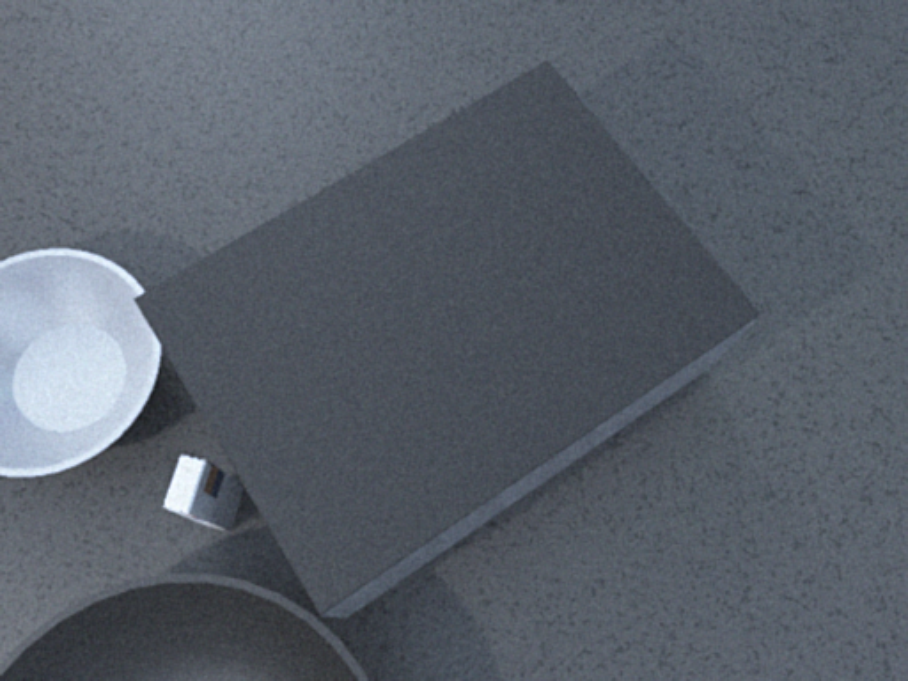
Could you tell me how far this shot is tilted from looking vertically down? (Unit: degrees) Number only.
19

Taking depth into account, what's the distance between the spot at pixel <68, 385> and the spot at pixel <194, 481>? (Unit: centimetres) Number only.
10.7

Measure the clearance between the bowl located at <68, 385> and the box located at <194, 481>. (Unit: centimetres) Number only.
3.5

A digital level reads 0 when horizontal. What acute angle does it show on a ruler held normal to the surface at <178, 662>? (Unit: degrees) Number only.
54

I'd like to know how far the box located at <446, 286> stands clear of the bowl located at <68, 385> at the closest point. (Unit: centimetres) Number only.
0.3

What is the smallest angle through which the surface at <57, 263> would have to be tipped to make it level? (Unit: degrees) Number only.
61

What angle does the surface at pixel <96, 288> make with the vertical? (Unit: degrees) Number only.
38

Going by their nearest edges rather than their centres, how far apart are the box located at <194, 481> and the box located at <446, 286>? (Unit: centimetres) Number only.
0.7

